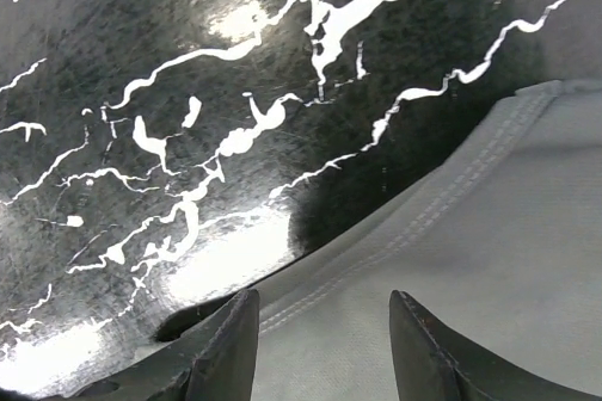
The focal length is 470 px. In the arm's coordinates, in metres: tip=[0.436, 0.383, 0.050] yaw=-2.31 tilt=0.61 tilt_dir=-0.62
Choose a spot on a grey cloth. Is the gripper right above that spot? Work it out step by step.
Grey cloth: pixel (542, 242)
Spot straight below the gripper: (331, 265)
Offset right in the picture ≈ 0.078 m
Offset up in the picture ≈ 0.011 m
Picture right, in the arm's axes = (cos(yaw), sin(yaw)) = (cos(-2.31), sin(-2.31)) = (-0.674, -0.739)
Picture up, in the arm's axes = (-sin(yaw), cos(yaw)) = (0.739, -0.674)
Move = offset right * picture right + offset up * picture up = 0.078 * (-0.674, -0.739) + 0.011 * (0.739, -0.674) = (-0.044, -0.065) m
Goal = tip + move = (0.436, 0.383) + (-0.044, -0.065) = (0.392, 0.318) m
Distance to move = sqrt((-0.044)^2 + (-0.065)^2) = 0.078 m
Lined up (within 0.02 m)? 0.078 >= 0.02, so no
